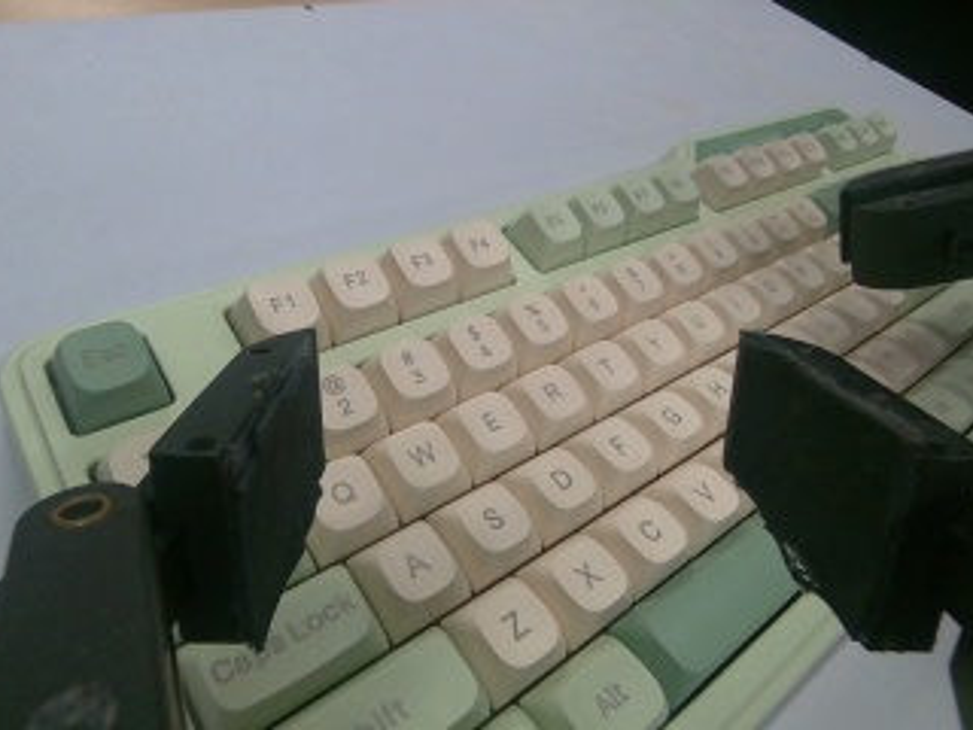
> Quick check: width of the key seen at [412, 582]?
1.7cm
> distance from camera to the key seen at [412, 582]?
11.9cm
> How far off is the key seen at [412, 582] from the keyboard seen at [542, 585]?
2.6cm
